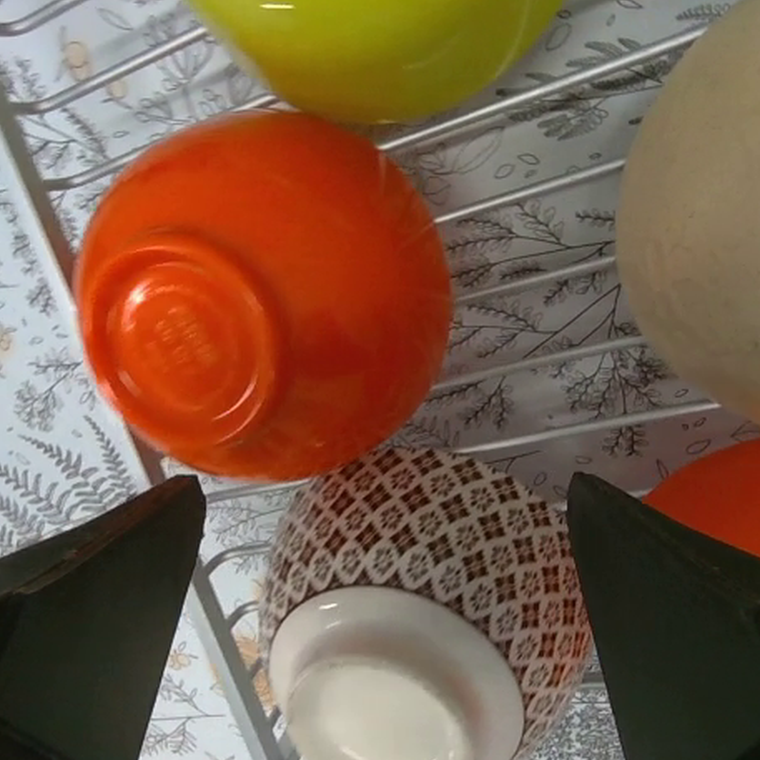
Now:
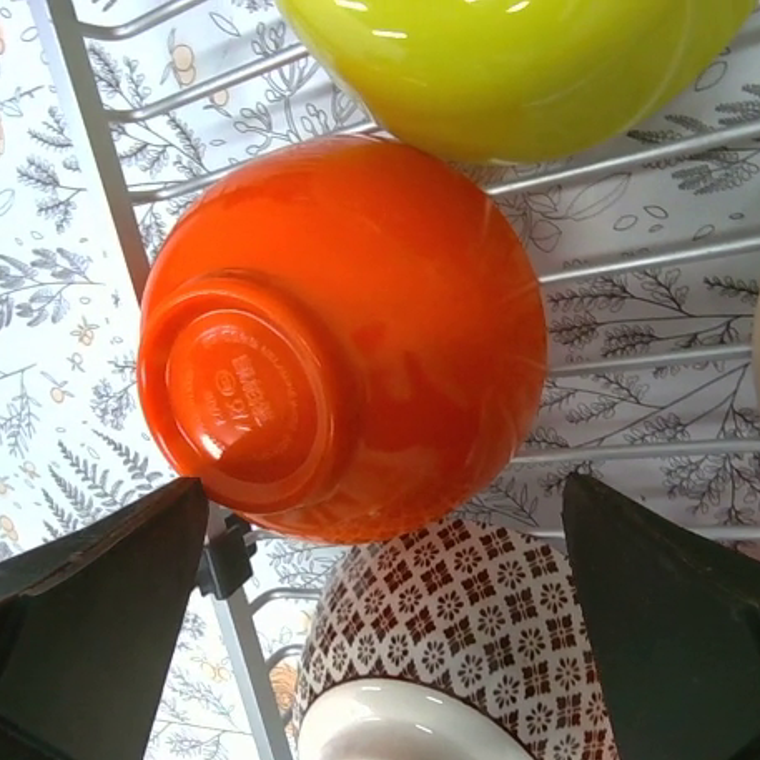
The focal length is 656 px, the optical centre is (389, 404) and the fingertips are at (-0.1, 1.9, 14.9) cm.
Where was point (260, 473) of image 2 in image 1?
[206, 412]
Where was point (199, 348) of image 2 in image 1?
[139, 304]
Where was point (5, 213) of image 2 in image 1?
out of view
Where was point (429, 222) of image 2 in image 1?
[334, 170]
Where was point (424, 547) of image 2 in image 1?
[363, 476]
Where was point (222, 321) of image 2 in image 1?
[158, 275]
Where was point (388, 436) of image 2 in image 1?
[321, 366]
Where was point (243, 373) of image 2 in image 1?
[183, 320]
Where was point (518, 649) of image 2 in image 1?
[456, 543]
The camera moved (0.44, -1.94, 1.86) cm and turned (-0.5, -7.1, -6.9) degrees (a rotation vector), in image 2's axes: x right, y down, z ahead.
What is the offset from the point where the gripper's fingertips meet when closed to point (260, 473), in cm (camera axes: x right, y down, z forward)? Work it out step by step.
In image 1: (206, 412)
Lens distortion: small
With the camera's turn undone = (206, 412) rotated by (0.5, 7.1, 6.9) degrees = (292, 389)
Shift in y = 389 - 473 = -84 px
Pixels from centre = 389 - 404 = -15 px
Depth = (focal length * move down - pixels from centre * move ahead) / shift = (656 * (-1.94) - (-15) * 1.86) / (-84) = (-1272.64 - (-27.9)) / (-84) = -1244.74 / (-84) = 14.8 cm
Right of the camera = (x - centre x) * depth / focal length = (260 - 389) * 14.8 / 656 = -2.9 cm
Down from the camera = (y - centre y) * depth / focal length = (473 - 404) * 14.8 / 656 = 1.6 cm
From the fingertips = (right, down, depth) - fingertips = (-2.9, 1.6, 14.8) - (-0.1, 1.9, 14.9) = (-2.8, -0.3, -0.1) cm
Between the fingers? maybe
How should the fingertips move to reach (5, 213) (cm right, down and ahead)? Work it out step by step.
In image 1: out of view, so can't triangulate
Depth by eye: about 29.6 cm
Right of the camera: about -17.6 cm
Down from the camera: about -8.7 cm
From the fingertips = (right, down, depth) - fingertips = (-17.6, -8.7, 29.6) - (-0.1, 1.9, 14.9) = (-17.5, -10.6, 14.7) cm
Between the fingers? no
